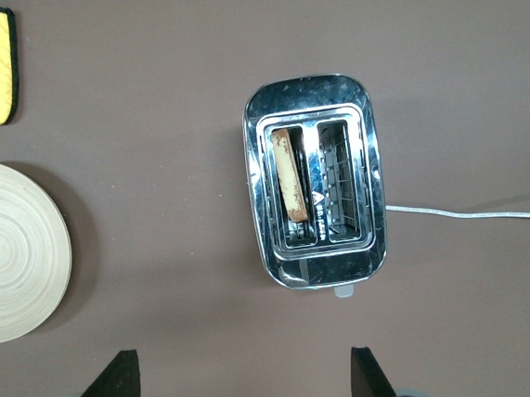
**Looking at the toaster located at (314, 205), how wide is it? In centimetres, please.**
The toaster located at (314, 205): about 15.6 cm.

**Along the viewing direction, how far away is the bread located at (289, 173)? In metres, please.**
0.387 m.

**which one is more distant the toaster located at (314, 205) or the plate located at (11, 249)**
The plate, I'd say.

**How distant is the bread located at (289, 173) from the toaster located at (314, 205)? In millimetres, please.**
Looks like 54 mm.

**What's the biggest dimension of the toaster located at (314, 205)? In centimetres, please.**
It measures roughly 24.5 cm.

